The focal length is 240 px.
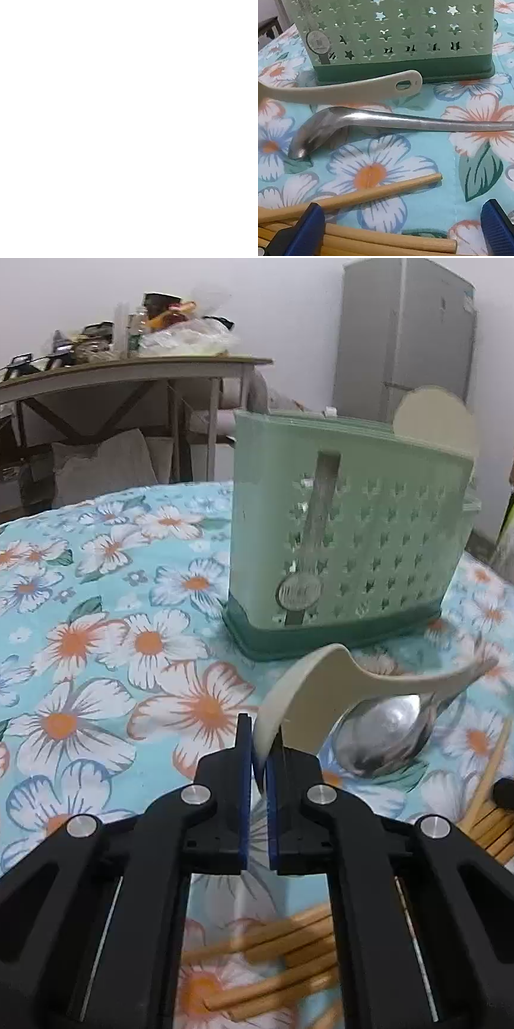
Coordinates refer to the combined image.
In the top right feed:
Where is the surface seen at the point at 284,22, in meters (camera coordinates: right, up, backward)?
(-0.605, 0.629, -1.208)

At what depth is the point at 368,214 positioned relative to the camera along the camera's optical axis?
4.67 inches

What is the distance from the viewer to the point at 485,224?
0.316 ft

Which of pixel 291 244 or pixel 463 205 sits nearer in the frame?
pixel 291 244

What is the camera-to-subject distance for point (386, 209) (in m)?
0.119

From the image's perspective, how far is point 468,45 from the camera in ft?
0.581

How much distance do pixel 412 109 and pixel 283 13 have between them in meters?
1.350

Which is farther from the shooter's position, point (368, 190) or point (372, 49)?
point (372, 49)

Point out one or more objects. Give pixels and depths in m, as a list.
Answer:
- green perforated utensil holder [396, 7]: 0.163 m
- metal spoon [404, 122]: 0.157 m
- cream spoon [327, 89]: 0.145 m

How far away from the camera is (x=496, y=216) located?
8.9 centimetres

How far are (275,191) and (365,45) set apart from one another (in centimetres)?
13.6

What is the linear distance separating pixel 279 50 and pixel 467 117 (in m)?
0.338

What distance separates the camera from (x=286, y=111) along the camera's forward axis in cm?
20.4

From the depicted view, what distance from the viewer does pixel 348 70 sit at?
214 millimetres

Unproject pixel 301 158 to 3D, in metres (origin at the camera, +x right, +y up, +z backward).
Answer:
(-0.060, -0.021, -0.159)

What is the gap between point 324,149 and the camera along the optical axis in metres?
0.159

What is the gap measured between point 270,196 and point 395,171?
8.6cm
